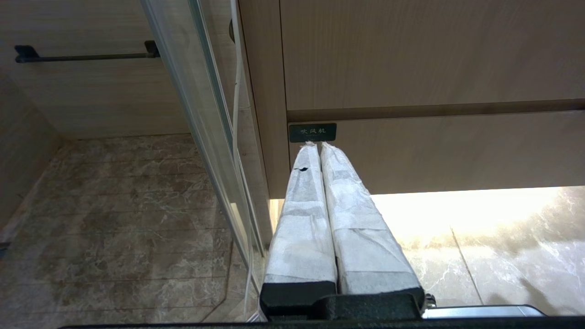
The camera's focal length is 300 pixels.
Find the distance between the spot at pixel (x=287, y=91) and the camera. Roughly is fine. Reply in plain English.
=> As far as I can tell, the spot at pixel (x=287, y=91) is 54 centimetres from the camera.
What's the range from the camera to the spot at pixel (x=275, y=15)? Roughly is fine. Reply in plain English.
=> The distance from the camera to the spot at pixel (x=275, y=15) is 43 centimetres.
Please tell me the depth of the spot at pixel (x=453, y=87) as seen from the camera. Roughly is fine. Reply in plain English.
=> From the lens, the spot at pixel (x=453, y=87) is about 55 centimetres away.
